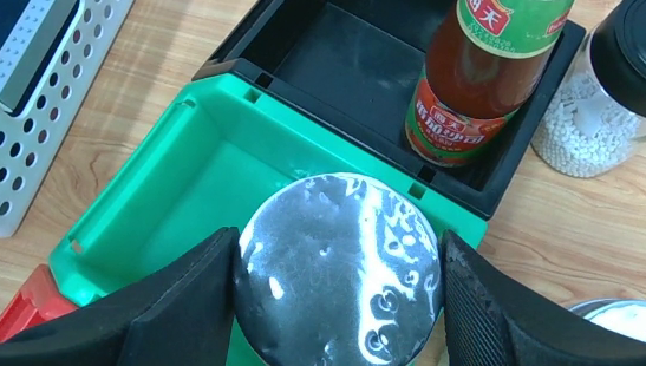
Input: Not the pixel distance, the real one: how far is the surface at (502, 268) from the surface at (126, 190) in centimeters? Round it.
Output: ~21cm
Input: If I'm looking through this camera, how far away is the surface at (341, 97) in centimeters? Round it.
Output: ~33cm
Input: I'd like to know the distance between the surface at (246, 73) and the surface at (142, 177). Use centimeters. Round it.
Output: ~8cm
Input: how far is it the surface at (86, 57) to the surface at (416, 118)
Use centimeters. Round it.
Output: ~20cm
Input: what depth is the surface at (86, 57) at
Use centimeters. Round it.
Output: ~32cm
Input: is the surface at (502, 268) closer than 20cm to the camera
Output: no
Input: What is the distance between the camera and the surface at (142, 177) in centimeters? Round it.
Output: ~27cm
